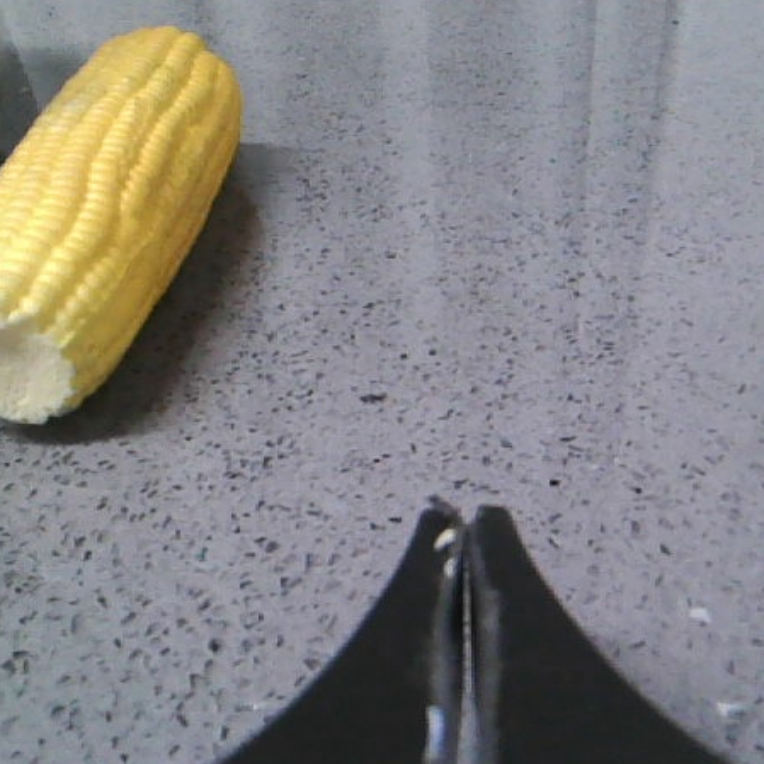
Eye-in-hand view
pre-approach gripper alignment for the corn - Left: 3.3 inches, up: 1.1 inches
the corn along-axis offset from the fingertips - 3.6 inches
